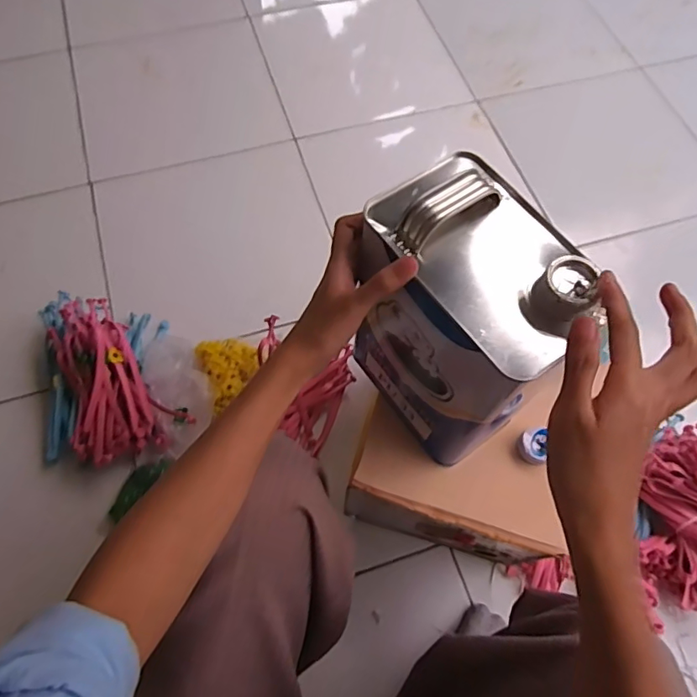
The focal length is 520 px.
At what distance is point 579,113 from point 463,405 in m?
0.871

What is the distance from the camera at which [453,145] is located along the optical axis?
1.010 metres

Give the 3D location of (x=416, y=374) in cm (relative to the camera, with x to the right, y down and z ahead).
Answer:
(5.7, 2.2, 43.8)

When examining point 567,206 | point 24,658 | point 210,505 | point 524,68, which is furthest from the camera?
point 524,68

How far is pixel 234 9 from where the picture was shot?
52.94 inches

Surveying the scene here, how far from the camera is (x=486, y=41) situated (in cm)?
114.4

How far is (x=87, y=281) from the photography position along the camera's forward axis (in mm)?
881

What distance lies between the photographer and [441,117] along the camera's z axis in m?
1.050

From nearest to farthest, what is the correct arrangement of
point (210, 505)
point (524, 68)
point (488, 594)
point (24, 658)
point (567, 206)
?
1. point (24, 658)
2. point (210, 505)
3. point (488, 594)
4. point (567, 206)
5. point (524, 68)

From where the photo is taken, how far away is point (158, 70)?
1062mm

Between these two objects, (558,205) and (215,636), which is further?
(558,205)

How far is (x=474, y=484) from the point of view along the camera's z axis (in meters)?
0.539

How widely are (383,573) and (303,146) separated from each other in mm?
773

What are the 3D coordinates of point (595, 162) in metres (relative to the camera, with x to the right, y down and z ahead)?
(0.465, -0.350, 0.980)

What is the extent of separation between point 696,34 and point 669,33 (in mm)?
58

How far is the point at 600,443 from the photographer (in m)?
0.271

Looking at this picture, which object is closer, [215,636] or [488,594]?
[215,636]

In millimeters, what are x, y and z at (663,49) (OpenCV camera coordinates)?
(748, -708, 1236)

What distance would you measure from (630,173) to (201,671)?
1026 mm

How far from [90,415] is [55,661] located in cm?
48.9

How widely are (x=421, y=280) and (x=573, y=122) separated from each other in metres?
0.867

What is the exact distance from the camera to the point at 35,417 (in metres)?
0.792

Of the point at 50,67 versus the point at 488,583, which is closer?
the point at 488,583
